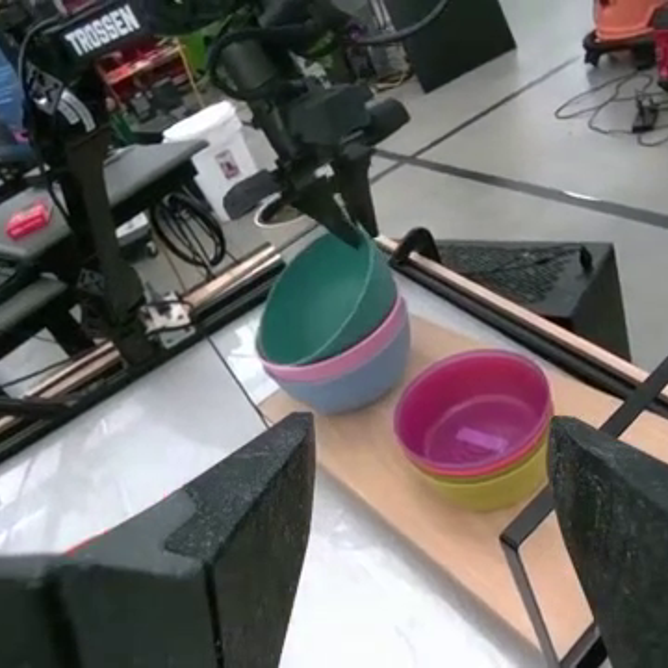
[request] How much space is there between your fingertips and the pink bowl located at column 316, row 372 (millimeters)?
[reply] 414
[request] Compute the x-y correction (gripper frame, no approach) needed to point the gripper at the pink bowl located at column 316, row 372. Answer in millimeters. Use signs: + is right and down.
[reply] -65, 155
